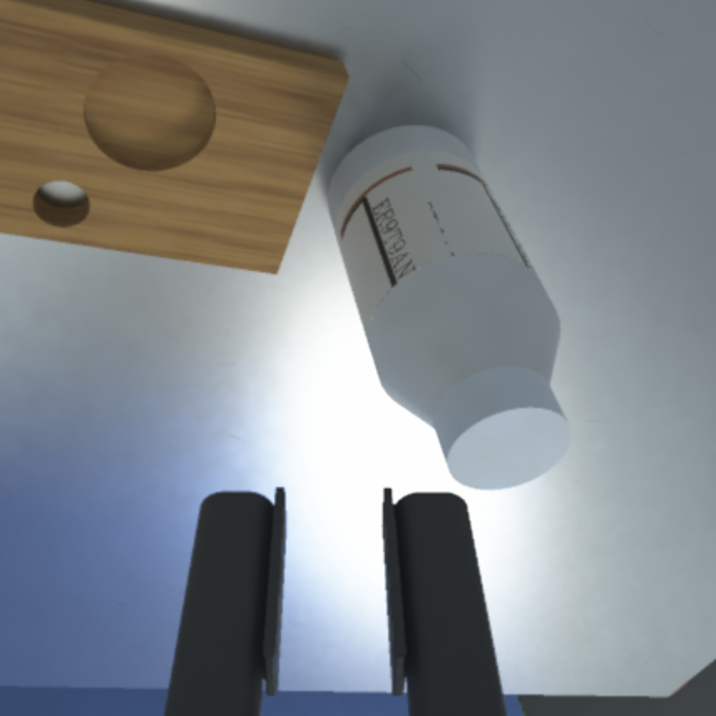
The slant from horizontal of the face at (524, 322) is 61 deg.
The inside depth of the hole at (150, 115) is 5 millimeters.
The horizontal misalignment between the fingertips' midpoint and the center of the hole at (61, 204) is 62 millimeters.
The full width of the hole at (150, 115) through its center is 36 millimeters.
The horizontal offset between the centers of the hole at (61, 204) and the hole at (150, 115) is 39 millimeters.
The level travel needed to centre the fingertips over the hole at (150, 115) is 27 millimeters.
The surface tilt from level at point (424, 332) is 61 deg.
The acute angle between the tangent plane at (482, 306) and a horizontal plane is 61 deg.
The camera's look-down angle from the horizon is 43 deg.
